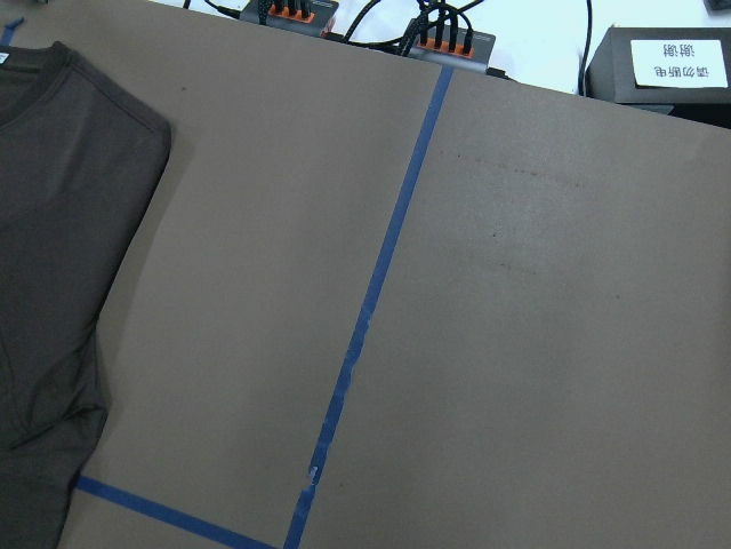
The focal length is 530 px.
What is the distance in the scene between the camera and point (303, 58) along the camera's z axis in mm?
462

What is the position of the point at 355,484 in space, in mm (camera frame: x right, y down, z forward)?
(-8, 148, 370)

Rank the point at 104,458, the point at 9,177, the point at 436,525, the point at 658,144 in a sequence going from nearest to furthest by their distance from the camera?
the point at 436,525 → the point at 104,458 → the point at 658,144 → the point at 9,177

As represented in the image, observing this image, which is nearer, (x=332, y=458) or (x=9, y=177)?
(x=332, y=458)

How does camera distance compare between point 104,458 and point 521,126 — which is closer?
point 104,458

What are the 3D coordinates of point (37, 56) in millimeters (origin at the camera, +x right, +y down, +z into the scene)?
(-302, -198, 481)

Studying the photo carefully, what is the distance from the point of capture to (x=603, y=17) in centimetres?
56.2

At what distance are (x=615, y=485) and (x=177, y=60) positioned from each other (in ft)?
1.604

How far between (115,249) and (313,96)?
0.207 meters

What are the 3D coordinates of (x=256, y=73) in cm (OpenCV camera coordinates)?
(-9.7, -17.4, 46.2)

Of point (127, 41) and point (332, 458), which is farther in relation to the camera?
point (127, 41)

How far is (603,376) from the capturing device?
1.241ft

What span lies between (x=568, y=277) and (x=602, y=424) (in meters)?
0.108

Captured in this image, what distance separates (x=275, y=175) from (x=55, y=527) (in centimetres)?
30.7

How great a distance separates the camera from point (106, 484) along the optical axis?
382 millimetres

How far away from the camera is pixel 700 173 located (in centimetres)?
41.2

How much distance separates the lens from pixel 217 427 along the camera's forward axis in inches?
15.22

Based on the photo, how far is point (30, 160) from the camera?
45.5 centimetres

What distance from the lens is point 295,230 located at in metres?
0.422

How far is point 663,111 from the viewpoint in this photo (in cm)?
47.1

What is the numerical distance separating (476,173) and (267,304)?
0.643 feet

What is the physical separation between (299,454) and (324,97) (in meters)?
0.289

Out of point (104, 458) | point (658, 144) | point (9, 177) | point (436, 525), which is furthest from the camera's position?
point (9, 177)
